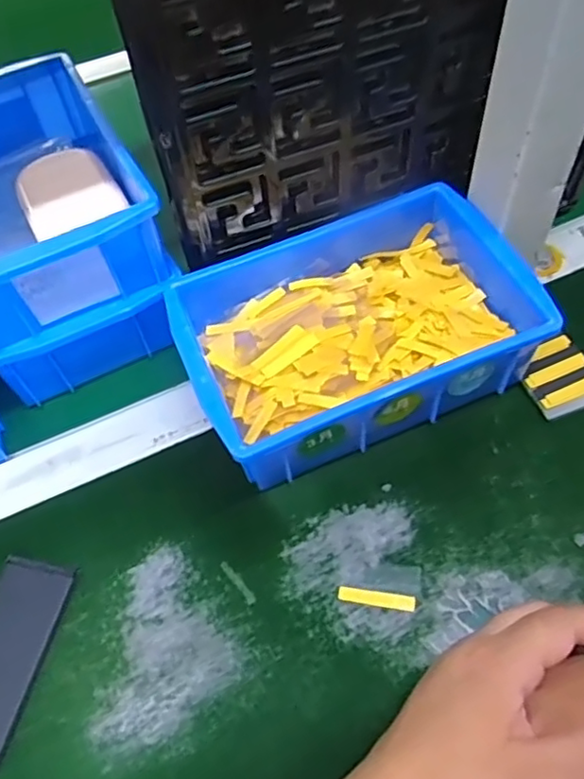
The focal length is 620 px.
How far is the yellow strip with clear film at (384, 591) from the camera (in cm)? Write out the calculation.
Edges: (340, 585), (421, 595)
Real size ≈ 4.3 cm
Size in the image = √((421 - 340)² + (595 - 585)²) = 82 px
Distance from the camera = focal length · real size / size in the image = 620 · 4.3 / 82 = 32.5 cm
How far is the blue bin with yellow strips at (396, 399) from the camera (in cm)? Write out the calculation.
Edges: (194, 395), (526, 263)
Real size ≈ 22.0 cm
Size in the image = √((526 - 194)² + (395 - 263)²) = 357 px
Distance from the camera = focal length · real size / size in the image = 620 · 22.0 / 357 = 38.2 cm
